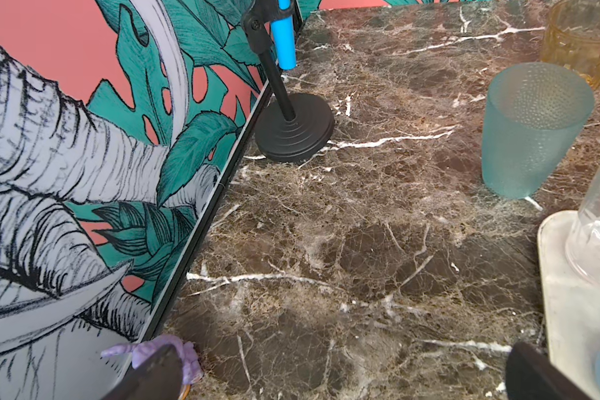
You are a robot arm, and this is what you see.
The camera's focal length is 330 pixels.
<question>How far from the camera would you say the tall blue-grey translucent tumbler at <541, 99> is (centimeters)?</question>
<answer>Close to 27.5 centimeters.</answer>
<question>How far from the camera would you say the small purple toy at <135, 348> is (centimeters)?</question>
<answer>Close to 25.3 centimeters.</answer>
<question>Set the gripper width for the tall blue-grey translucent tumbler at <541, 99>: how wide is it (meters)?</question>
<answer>That'd be about 0.075 meters.</answer>
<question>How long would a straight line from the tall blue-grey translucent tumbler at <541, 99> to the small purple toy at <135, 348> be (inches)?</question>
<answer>I'd say 14.7 inches.</answer>
